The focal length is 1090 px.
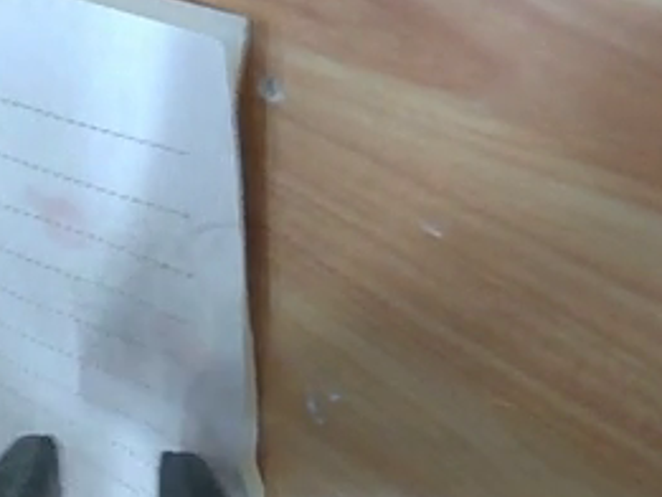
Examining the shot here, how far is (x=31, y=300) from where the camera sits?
6.16 inches

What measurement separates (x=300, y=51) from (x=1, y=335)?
0.09 m

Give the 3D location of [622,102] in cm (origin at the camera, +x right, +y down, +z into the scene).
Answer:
(2.1, -1.1, 8.7)

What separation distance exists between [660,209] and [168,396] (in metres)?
0.08

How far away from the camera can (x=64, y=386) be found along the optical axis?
0.16 meters

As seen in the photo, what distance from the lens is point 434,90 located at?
9.7 centimetres

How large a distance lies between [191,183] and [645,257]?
5.0cm

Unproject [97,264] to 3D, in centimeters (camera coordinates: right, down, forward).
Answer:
(-3.1, 0.2, 14.2)

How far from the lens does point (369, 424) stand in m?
0.12

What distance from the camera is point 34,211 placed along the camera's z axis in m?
0.14

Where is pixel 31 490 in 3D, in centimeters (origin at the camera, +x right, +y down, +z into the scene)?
(-3.3, 2.7, 11.6)

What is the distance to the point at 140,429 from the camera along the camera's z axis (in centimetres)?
15.7

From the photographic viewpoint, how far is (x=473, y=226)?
0.333ft

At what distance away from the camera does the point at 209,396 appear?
14.1 cm

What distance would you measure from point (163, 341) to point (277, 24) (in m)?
0.05

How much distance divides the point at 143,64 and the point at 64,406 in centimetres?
7.2

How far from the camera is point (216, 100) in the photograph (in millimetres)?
111
